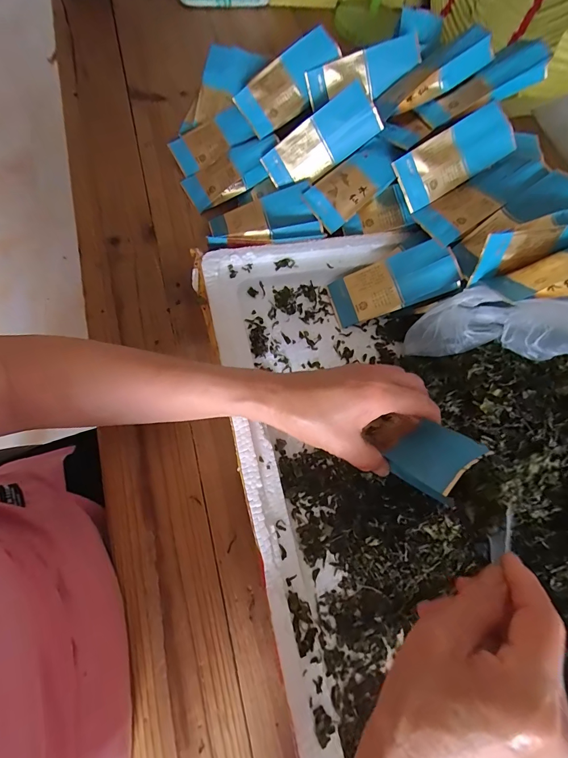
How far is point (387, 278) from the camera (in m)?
0.37
